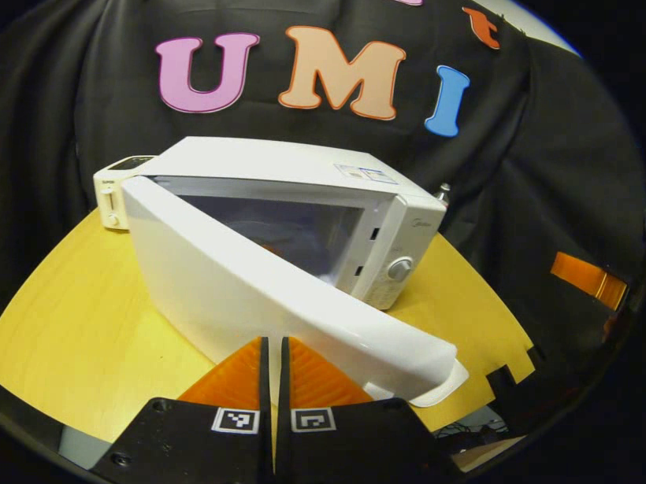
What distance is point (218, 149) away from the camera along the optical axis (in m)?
0.348

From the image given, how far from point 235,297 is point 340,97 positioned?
0.665m

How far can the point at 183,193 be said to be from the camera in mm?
247

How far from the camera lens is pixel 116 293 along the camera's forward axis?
1.044ft

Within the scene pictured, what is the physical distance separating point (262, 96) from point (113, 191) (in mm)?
480

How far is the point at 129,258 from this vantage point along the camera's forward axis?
401mm

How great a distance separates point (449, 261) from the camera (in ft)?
2.027

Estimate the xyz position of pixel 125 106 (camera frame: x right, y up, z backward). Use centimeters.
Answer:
(-58.7, 48.8, -48.8)

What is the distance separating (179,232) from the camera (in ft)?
0.546

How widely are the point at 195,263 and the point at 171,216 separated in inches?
2.00

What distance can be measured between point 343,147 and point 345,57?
0.311m

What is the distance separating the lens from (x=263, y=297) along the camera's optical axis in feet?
0.469

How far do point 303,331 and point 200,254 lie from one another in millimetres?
92

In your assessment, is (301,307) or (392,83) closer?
(301,307)

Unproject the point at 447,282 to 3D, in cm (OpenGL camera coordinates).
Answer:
(30.0, -10.7, -53.9)

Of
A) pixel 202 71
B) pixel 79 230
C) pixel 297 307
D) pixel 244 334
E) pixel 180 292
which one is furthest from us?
pixel 202 71

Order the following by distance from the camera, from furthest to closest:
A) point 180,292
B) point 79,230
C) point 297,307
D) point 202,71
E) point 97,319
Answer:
point 202,71 > point 79,230 > point 97,319 > point 180,292 > point 297,307

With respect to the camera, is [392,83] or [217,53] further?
[392,83]

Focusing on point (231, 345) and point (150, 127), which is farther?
point (150, 127)

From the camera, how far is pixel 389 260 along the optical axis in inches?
13.53

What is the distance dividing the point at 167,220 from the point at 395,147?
2.325 ft

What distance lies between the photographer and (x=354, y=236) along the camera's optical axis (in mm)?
346

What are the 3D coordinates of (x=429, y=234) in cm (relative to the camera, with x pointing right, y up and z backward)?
(15.0, 1.1, -33.1)
